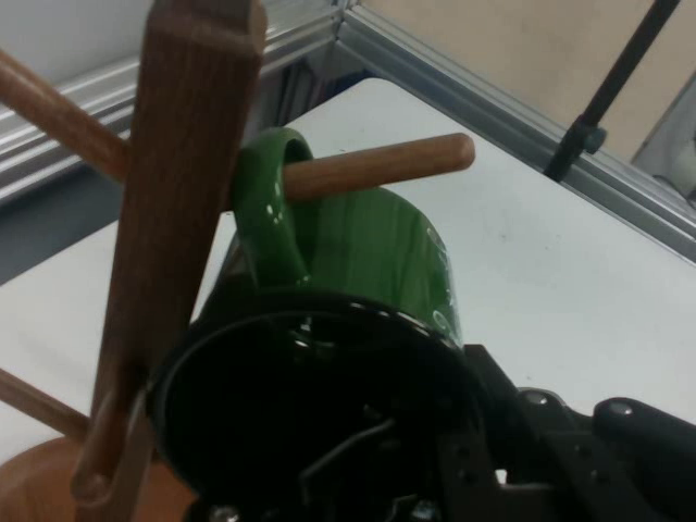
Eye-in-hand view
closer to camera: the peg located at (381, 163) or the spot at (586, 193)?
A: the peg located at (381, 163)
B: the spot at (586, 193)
A
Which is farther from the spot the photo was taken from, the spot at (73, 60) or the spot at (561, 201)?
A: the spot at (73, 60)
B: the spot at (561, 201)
B
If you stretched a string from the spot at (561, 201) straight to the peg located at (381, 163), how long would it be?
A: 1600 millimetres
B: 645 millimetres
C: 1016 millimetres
B
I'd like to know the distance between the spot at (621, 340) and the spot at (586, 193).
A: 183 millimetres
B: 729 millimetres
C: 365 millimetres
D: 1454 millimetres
C
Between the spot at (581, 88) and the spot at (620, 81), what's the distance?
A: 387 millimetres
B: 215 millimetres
B
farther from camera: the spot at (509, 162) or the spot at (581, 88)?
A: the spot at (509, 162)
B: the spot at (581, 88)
B
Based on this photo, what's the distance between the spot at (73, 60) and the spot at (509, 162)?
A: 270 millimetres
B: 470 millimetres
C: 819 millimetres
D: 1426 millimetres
B
